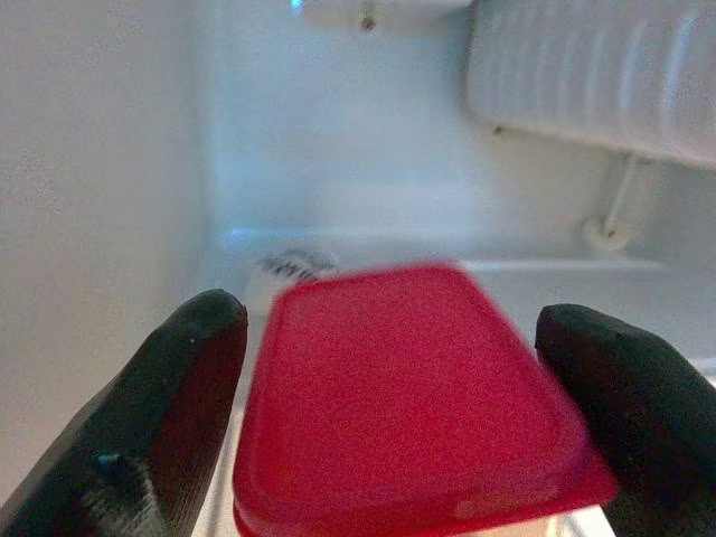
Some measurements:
**Quick one: depth of the surface at (411,464)?**
0.071 m

**Quick one: depth of the surface at (228,338)?**
0.088 m

**Quick one: depth of the surface at (213,260)?**
0.270 m

**Quick one: depth of the red lid at (407,393)?**
0.084 m

**Quick one: depth of the surface at (411,77)?**
0.256 m

**Quick one: depth of the surface at (534,370)?**
0.086 m

**dist the red lid at (407,393) to the surface at (534,370)?**
0.025 m

**How much distance separates the camera from the surface at (235,153)?**
0.266 m

